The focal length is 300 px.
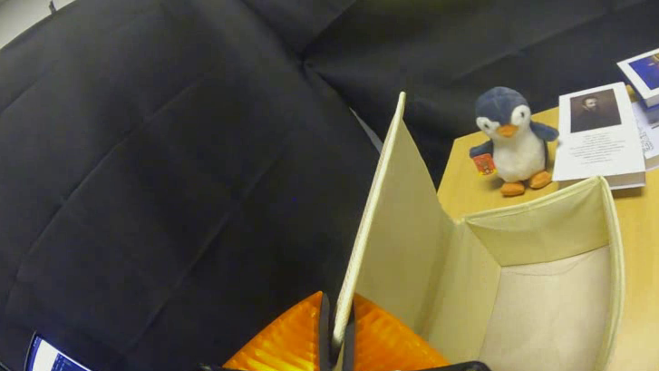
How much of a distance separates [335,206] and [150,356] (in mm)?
755

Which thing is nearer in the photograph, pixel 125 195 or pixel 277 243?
pixel 125 195

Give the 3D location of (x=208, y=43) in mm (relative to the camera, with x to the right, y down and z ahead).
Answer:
(-353, -463, 715)

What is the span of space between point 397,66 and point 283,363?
92.6cm

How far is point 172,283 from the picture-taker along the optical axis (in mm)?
601

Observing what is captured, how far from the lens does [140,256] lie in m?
0.562

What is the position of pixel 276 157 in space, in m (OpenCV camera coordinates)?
(-0.151, -0.092, 0.842)

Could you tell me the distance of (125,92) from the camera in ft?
1.882

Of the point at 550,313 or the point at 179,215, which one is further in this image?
the point at 179,215

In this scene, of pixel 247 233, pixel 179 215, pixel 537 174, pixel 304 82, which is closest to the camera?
pixel 537 174

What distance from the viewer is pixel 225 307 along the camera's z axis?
0.675 metres

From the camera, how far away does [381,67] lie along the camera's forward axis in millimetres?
863

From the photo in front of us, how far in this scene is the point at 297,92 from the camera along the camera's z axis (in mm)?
897

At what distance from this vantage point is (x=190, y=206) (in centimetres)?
66.8

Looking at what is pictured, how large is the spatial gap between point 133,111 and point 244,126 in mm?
310

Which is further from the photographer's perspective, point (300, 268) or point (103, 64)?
point (300, 268)

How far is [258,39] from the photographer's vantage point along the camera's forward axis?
2.676 feet

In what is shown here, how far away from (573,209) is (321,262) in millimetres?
733

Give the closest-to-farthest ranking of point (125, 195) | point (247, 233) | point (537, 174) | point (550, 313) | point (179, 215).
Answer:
point (550, 313)
point (537, 174)
point (125, 195)
point (179, 215)
point (247, 233)

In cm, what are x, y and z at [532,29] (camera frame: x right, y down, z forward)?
(51.1, -44.8, 51.7)

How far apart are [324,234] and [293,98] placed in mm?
493

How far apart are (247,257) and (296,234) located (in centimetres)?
17.2

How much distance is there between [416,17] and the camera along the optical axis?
0.666 meters
